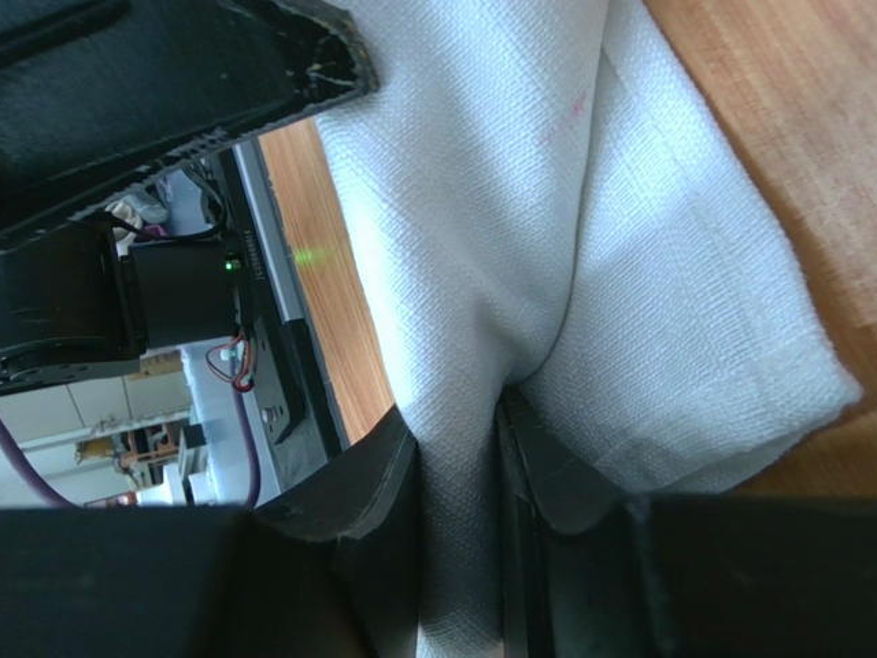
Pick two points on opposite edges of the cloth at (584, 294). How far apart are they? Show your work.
True size ≈ 7.1 cm
Edge pixels: (378, 334), (792, 254)
Size in pixels = √((792 − 378)² + (334 − 254)²) = 422 px
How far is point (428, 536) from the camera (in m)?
0.111
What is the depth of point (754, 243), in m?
0.088
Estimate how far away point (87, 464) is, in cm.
380.3
